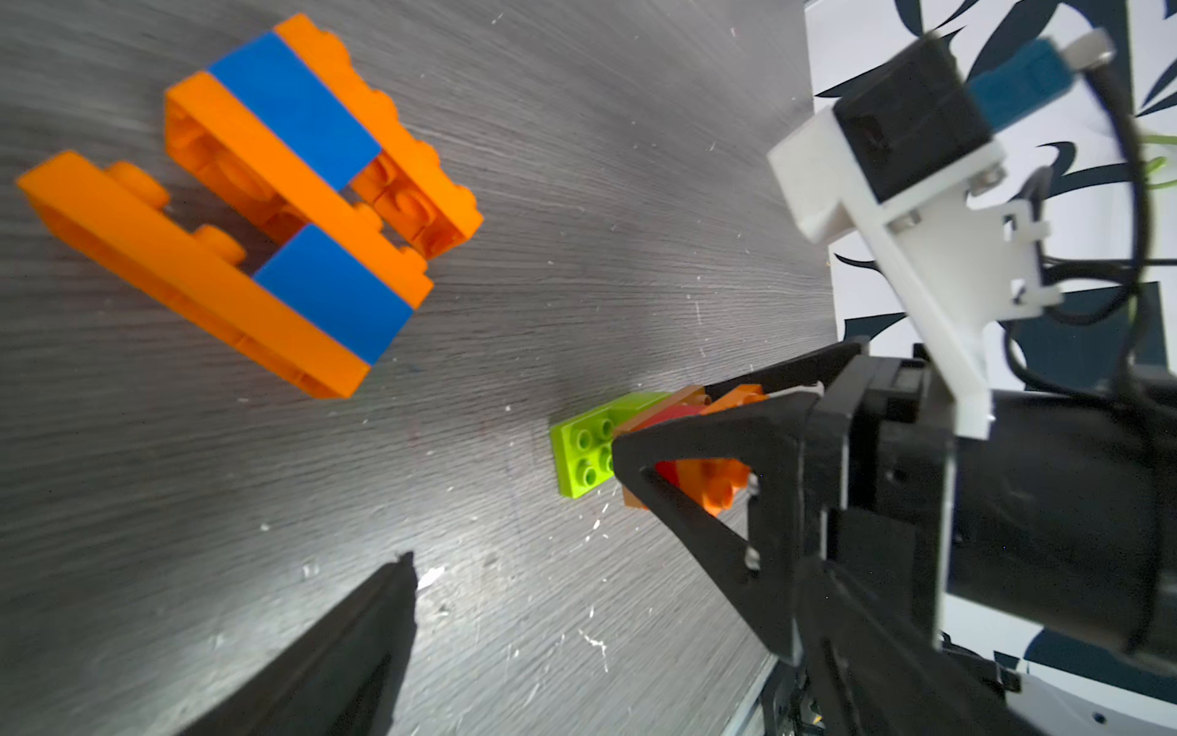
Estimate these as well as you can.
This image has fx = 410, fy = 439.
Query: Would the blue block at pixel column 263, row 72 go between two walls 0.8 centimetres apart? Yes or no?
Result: no
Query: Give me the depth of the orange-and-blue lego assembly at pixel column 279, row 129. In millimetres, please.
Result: 99 millimetres
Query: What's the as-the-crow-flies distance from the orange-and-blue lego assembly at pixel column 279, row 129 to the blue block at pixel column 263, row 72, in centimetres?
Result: 1.2 centimetres
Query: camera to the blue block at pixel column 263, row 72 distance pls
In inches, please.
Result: 3.8 inches
